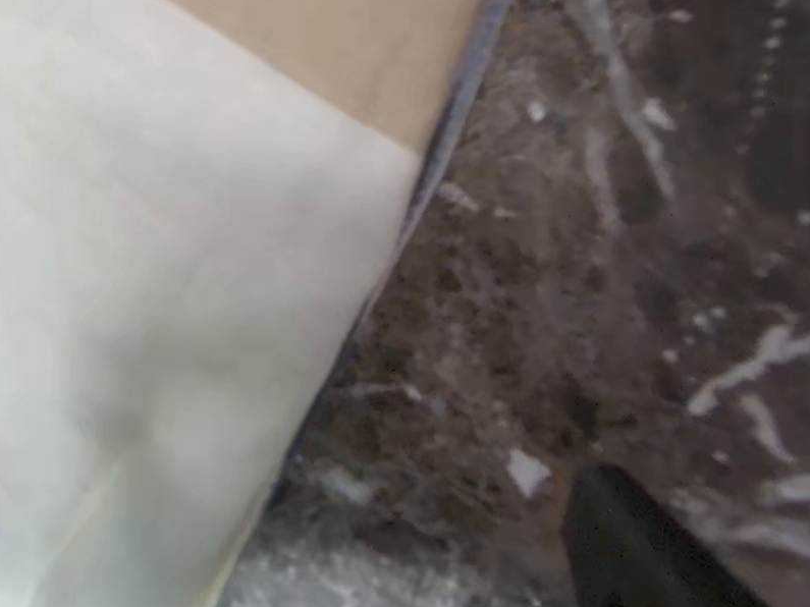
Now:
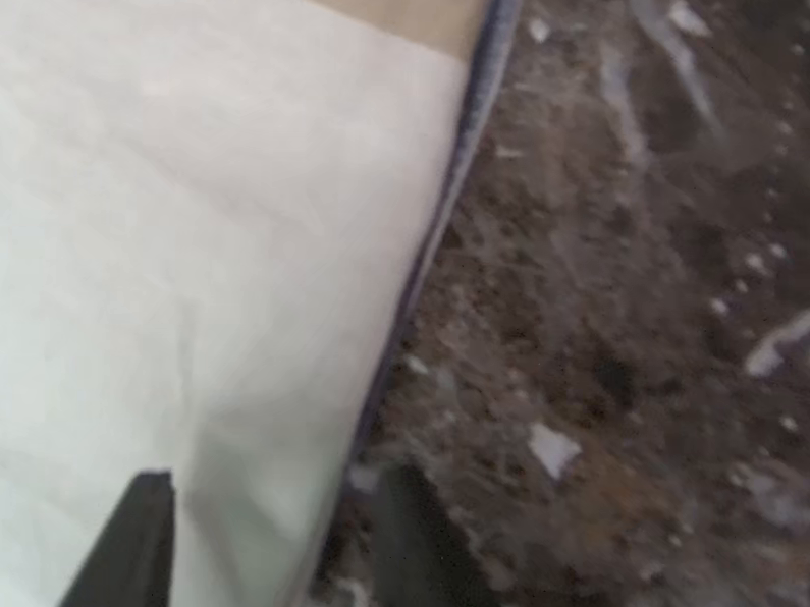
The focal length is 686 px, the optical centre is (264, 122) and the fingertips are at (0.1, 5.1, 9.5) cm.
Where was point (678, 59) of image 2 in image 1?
[648, 147]
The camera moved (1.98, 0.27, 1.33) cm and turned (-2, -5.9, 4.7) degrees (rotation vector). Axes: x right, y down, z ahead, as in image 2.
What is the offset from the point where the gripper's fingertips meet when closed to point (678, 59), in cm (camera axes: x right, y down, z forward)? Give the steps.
Match in image 1: (648, 147)
Lens distortion: small
Without the rotation = (648, 147) rotated by (2, 5.9, -4.7) degrees = (747, 87)
Disparity in x = 747 - 678 = 69 px
Pixels from centre = 747 - 264 = 483 px
Depth = (focal length × move right - pixels from centre × move ahead) / disparity = (686 × 1.98 - 483 × 1.33) / 69 = (1358.28 - 642.39) / 69 = 715.89 / 69 = 10.4 cm
Right of the camera = (x - centre x) × depth / focal length = (678 - 264) × 10.4 / 686 = 6.3 cm
Down from the camera = (y - centre y) × depth / focal length = (59 - 122) × 10.4 / 686 = -1.0 cm
Offset = (right, down, depth) - fingertips = (6.3, -1.0, 10.4) - (0.1, 5.1, 9.5) = (6.2, -6.1, 0.9) cm
Would the fingertips close on that exact spot? no
